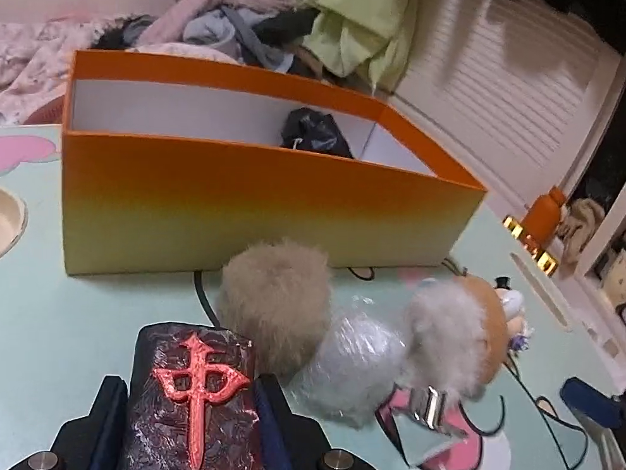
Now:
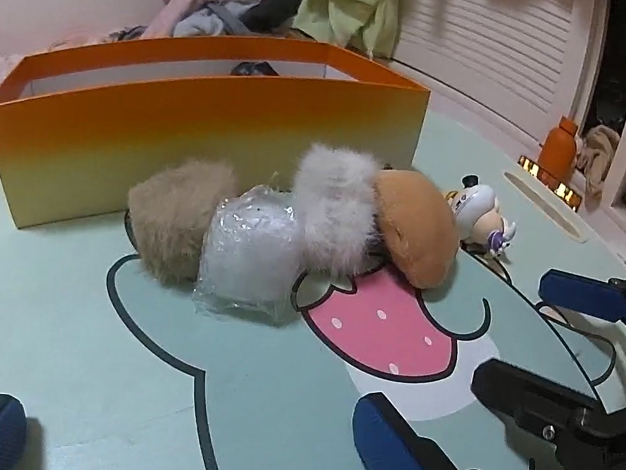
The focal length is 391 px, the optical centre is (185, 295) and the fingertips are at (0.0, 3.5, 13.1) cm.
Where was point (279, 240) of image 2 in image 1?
[392, 364]
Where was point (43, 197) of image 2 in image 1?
[109, 244]
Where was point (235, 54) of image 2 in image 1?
[294, 95]
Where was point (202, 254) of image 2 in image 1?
[310, 362]
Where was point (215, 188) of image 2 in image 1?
[322, 290]
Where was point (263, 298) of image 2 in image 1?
[360, 409]
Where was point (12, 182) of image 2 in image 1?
[79, 224]
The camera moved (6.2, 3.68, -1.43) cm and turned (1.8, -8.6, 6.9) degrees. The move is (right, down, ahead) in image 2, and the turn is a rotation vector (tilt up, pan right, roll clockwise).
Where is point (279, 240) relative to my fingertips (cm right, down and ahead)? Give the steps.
Match in image 1: (392, 364)
Lens distortion: too large to triangulate
Depth by eye ≈ 13.2 cm
Right of the camera = (x − centre x) × depth ÷ focal length = (279 − 185) × 13.2 ÷ 391 = 3.2 cm
Down from the camera = (y − centre y) × depth ÷ focal length = (240 − 295) × 13.2 ÷ 391 = -1.9 cm
Offset = (right, down, depth) − fingertips = (3.2, -1.9, 13.2) − (0.0, 3.5, 13.1) = (3.2, -5.4, 0.1) cm
Between the fingers? no
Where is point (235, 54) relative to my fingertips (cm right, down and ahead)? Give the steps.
Match in image 1: (294, 95)
Lens distortion: significant, but it mostly cancels in the depth
Without the rotation = (294, 95) rotated by (-1.8, 8.6, -6.9) degrees = (332, 85)
Shift in x = 332 − 235 = 97 px
Pixels from centre = 332 − 185 = 147 px
Depth = (focal length × move right − pixels from centre × move ahead) ÷ shift = (391 × 6.2 − 147 × (-1.43)) ÷ 97 = (2424.2 − (-210.21)) ÷ 97 = 2634.41 ÷ 97 = 27.2 cm
Right of the camera ≈ 4.0 cm
Down from the camera ≈ -19.6 cm
Offset = (right, down, depth) − fingertips = (4.0, -19.6, 27.2) − (0.0, 3.5, 13.1) = (4.0, -23.1, 14.1) cm
Between the fingers? no
